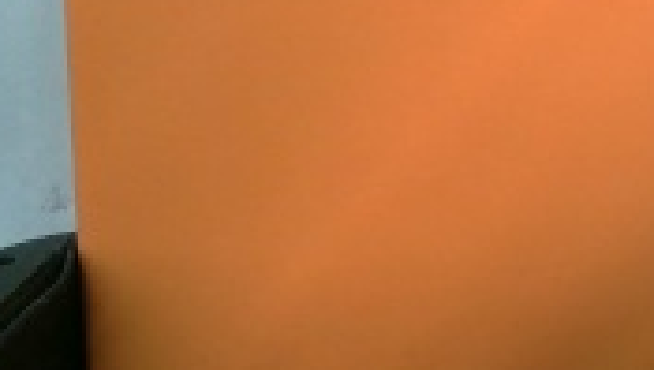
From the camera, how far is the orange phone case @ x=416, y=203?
81 millimeters.

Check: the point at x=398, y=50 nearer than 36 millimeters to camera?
No.

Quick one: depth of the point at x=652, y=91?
80 millimeters.

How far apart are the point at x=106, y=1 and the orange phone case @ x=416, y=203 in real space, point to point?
36 millimeters.

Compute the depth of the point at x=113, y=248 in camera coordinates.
83 millimeters.

